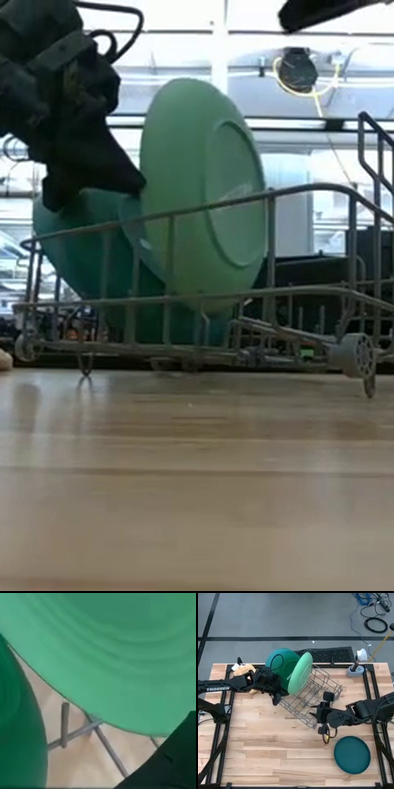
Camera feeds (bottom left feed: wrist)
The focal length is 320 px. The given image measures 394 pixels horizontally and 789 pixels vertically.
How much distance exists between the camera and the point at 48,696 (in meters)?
0.295

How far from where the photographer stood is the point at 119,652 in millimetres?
161

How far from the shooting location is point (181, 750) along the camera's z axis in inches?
2.85

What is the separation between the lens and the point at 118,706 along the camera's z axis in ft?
0.512

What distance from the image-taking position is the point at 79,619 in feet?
0.576

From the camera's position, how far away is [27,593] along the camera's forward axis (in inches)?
7.38

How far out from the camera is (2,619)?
193 millimetres

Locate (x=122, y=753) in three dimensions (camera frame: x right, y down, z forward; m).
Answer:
(0.021, 0.053, 0.279)

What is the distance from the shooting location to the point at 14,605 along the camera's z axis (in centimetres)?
19.1

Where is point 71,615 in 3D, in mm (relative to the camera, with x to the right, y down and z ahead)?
(-14, -40, 178)

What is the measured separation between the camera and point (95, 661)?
0.172m

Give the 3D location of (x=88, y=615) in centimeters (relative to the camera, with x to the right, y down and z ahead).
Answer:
(-0.4, -3.9, 17.1)
